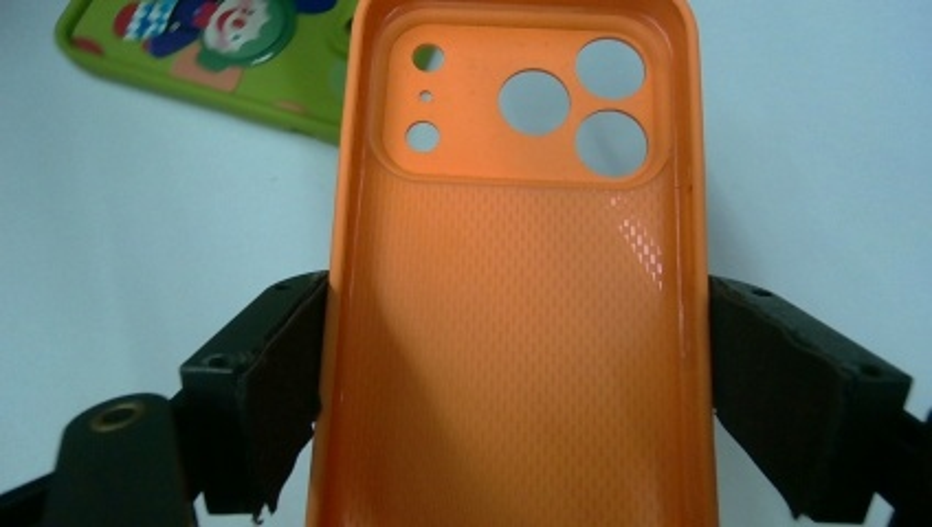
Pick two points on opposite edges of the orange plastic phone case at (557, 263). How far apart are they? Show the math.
Actual size ≈ 6.7 cm
Edges: (333, 263), (704, 263)
Apparent size = 704 - 333 = 371 px
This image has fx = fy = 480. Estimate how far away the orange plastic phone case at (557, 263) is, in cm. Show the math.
Distance = focal length * actual size / apparent size = 480 * 6.7 / 371 = 8.7 cm
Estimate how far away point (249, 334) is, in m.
0.066
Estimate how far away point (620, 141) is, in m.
0.187
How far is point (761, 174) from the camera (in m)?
0.181
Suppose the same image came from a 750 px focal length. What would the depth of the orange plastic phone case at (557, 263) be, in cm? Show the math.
Distance = focal length * actual size / apparent size = 750 * 6.7 / 371 = 13.5 cm
